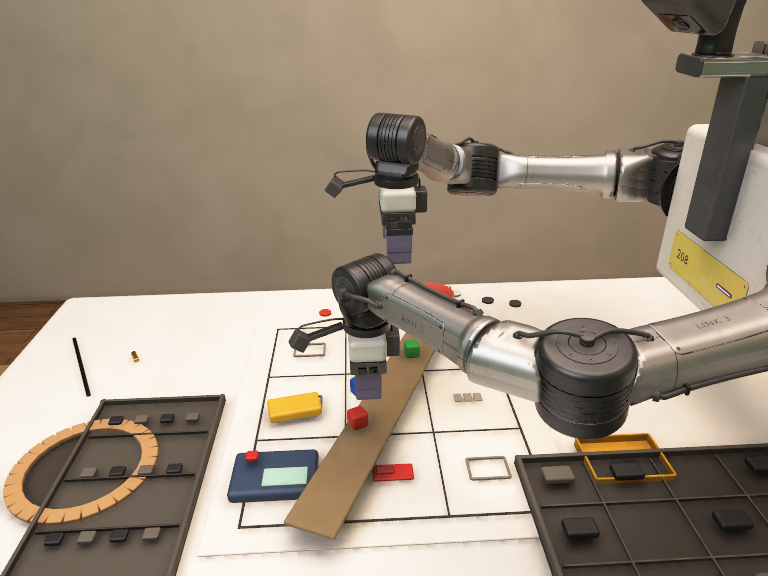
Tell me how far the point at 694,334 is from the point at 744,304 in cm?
8.2

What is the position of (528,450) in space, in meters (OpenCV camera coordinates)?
(0.231, 0.260, 0.941)

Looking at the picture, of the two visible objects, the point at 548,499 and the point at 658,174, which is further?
the point at 658,174

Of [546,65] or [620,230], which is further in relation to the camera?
[620,230]

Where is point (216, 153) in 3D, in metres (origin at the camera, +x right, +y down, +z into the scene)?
(-0.755, -0.606, 2.654)

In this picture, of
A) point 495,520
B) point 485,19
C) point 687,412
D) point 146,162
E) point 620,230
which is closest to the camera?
point 495,520

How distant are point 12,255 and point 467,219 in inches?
86.51

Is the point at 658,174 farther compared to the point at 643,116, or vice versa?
the point at 643,116

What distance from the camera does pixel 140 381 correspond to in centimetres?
112.6

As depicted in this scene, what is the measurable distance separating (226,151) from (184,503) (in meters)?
2.065

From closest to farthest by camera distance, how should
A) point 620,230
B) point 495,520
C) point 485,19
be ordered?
point 495,520, point 485,19, point 620,230

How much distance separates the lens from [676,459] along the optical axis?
0.919 m

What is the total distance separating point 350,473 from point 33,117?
244.4 centimetres

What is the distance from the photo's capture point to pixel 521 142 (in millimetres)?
2707

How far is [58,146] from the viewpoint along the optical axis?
260.1 centimetres

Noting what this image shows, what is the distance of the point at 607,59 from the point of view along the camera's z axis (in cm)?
255.7

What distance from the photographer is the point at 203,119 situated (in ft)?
8.469

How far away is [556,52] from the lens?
253.2 cm

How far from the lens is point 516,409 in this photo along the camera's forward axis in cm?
103.5

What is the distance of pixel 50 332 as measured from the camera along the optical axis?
1286 mm

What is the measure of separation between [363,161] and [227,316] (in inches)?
60.49

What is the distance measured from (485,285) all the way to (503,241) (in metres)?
1.534

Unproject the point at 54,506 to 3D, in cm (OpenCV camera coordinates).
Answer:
(-47.7, 31.6, 85.3)
